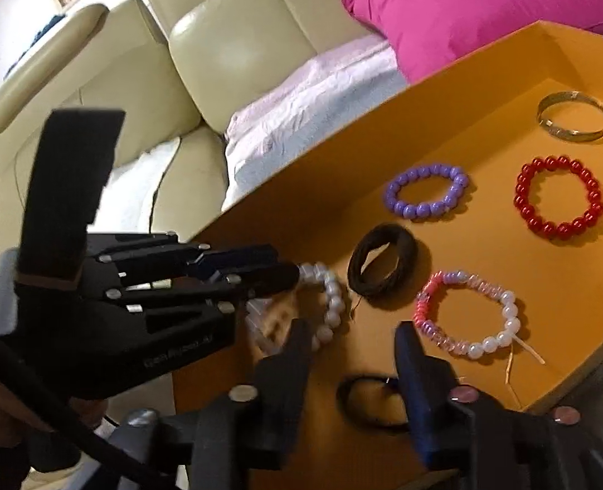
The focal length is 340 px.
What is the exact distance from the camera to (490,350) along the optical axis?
0.443ft

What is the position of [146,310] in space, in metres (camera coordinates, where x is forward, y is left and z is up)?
(0.134, 0.067, -0.027)

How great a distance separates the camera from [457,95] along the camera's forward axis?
21.9 centimetres

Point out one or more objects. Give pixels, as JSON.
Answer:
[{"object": "black hair tie", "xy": [371, 403]}]

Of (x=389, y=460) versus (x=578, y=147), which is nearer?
(x=389, y=460)

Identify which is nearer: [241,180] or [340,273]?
[340,273]

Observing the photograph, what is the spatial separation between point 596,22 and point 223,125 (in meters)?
0.588

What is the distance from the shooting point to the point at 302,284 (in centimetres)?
22.1

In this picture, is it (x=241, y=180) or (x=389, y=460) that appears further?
(x=241, y=180)

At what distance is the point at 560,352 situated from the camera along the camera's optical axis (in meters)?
0.117

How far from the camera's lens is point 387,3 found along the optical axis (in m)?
0.322

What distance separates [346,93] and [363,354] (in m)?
0.310

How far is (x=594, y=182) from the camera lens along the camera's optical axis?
141 mm

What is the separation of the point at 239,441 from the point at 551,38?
0.330 meters

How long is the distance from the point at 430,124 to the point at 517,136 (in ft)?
0.219

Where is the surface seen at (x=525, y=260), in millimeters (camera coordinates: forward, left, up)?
(151, -116, -9)

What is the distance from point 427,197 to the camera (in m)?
0.213

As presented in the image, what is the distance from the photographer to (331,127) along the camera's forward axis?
348mm
